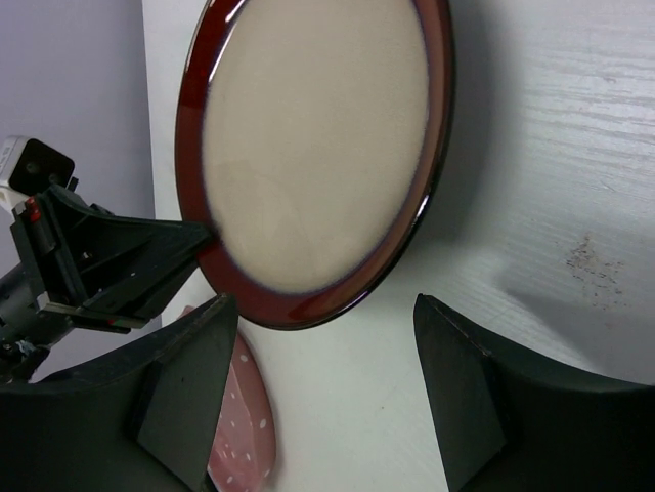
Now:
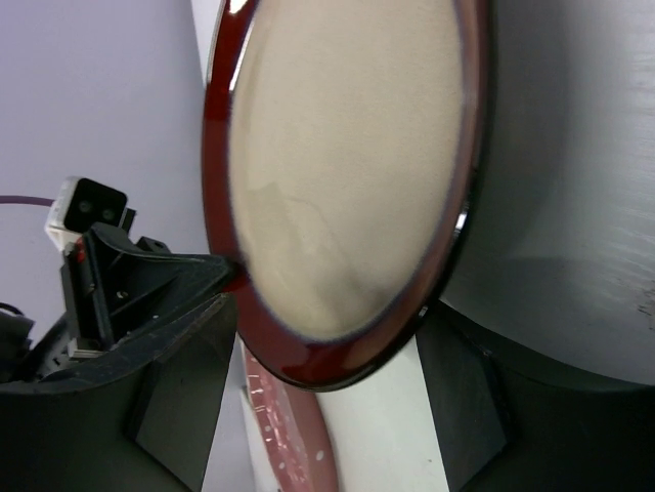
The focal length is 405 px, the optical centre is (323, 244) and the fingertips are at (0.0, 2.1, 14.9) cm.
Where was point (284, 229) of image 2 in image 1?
[254, 201]
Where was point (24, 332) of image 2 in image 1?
out of view
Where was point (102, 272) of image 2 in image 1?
[65, 232]
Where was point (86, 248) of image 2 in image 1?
[42, 208]
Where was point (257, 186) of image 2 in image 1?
[229, 161]
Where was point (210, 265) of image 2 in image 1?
[188, 231]
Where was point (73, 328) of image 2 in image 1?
[37, 284]
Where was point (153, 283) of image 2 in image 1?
[124, 245]
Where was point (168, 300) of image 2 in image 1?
[144, 260]
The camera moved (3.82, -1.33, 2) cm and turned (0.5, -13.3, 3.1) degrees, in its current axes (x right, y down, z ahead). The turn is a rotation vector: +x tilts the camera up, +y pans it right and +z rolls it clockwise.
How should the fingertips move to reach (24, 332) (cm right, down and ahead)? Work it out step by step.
Match in image 1: out of view, so can't triangulate
Depth ≈ 26.8 cm
Right of the camera ≈ -20.2 cm
Down from the camera ≈ 5.9 cm
From the fingertips = (right, down, depth) - fingertips = (-20.2, 5.9, 26.8) - (0.0, 2.1, 14.9) = (-20.2, 3.8, 11.9) cm
Between the fingers? no
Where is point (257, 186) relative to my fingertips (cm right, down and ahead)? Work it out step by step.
Match in image 1: (229, 161)
Lens distortion: small
With the camera's turn undone = (229, 161) rotated by (-0.5, 13.3, -3.1) degrees = (321, 169)
Disparity in x = 321 - 257 = 64 px
Pixels from centre = 321 - 323 = -2 px
Depth = (focal length × move right - pixels from centre × move ahead) / disparity = (405 × 3.82 - (-2) × 2) / 64 = (1547.1 - (-4)) / 64 = 1551.1 / 64 = 24.2 cm
Right of the camera = (x - centre x) × depth / focal length = (257 - 323) × 24.2 / 405 = -3.9 cm
Down from the camera = (y - centre y) × depth / focal length = (186 - 244) × 24.2 / 405 = -3.5 cm
From the fingertips = (right, down, depth) - fingertips = (-3.9, -3.5, 24.2) - (0.0, 2.1, 14.9) = (-3.9, -5.6, 9.3) cm
Between the fingers? no
